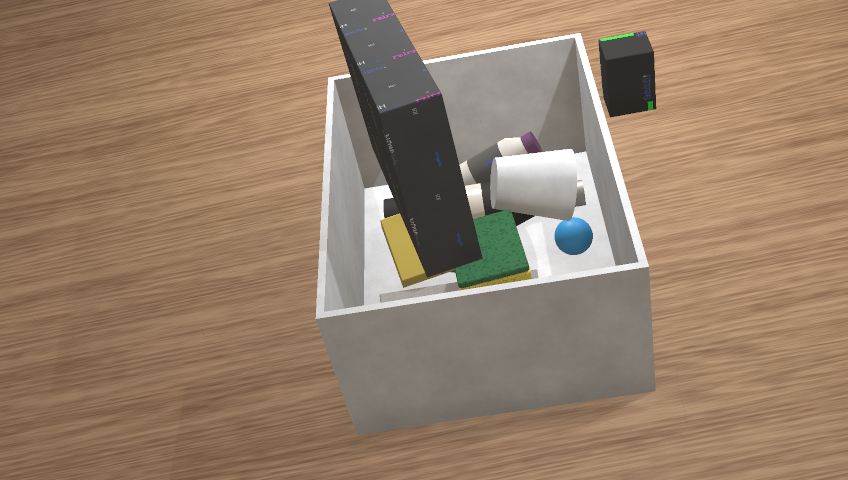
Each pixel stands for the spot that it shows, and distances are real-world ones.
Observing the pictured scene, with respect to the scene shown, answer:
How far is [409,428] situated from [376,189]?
0.389 meters

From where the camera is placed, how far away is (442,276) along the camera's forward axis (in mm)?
1212

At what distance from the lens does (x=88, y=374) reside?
3.942 feet

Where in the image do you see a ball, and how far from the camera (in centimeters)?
[573, 236], 117.1 centimeters

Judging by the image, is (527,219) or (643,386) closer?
(643,386)

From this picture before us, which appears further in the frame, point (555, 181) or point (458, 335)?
point (555, 181)

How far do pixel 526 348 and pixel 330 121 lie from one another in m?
0.364

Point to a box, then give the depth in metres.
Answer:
(408, 133), 0.940 metres

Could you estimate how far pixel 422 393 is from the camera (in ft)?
3.379

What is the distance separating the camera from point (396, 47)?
1.017 m

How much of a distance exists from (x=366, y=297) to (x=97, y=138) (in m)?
0.592

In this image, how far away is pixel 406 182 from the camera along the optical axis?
0.968m

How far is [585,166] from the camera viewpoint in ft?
4.308

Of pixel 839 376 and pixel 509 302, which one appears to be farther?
pixel 839 376

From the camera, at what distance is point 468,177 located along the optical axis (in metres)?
1.257

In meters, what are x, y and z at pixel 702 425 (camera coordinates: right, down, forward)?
(0.263, 0.175, 1.002)

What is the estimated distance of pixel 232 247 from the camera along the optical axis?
132.4 centimetres

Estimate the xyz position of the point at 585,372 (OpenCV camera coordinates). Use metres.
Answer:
(0.155, 0.127, 1.019)

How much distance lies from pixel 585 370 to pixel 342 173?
36.6 centimetres
